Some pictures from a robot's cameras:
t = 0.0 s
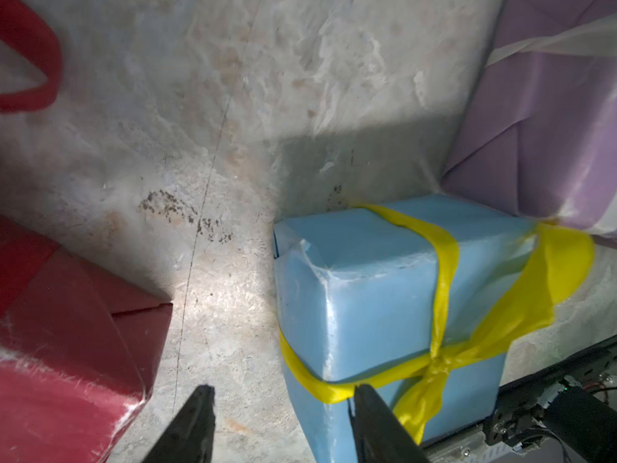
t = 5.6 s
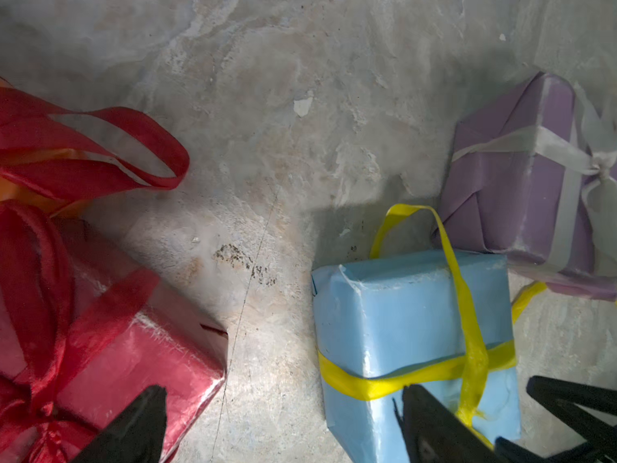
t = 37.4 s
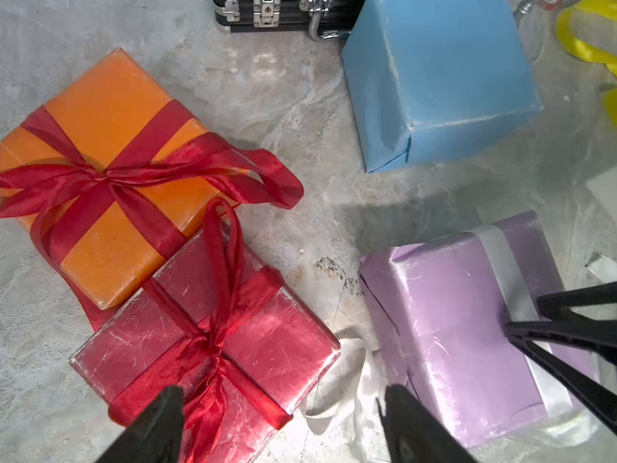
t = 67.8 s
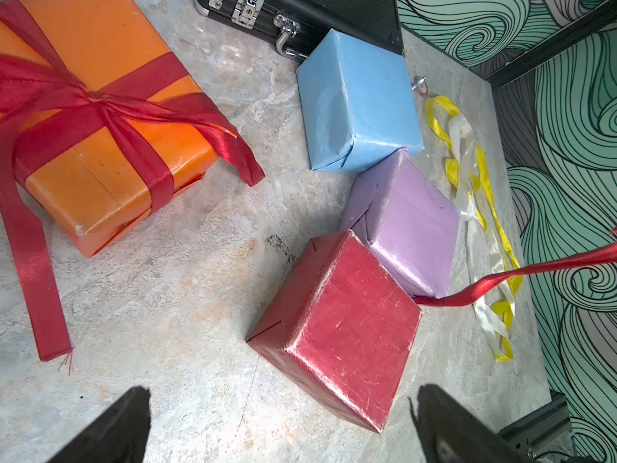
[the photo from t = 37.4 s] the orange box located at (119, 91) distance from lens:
0.194 meters.
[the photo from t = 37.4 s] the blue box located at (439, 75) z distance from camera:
0.246 meters.
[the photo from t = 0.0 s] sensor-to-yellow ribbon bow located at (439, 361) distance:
0.158 meters.
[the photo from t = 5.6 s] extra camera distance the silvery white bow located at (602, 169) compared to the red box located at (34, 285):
0.134 meters.
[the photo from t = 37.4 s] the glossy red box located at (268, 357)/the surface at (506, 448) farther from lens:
The surface at (506, 448).
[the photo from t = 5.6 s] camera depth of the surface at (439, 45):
0.303 meters.
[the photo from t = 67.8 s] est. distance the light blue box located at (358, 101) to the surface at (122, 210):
0.265 meters.
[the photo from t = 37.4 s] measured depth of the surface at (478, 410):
0.202 meters.
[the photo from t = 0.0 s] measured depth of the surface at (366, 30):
0.179 meters.
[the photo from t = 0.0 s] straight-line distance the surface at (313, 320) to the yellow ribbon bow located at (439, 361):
0.078 meters.
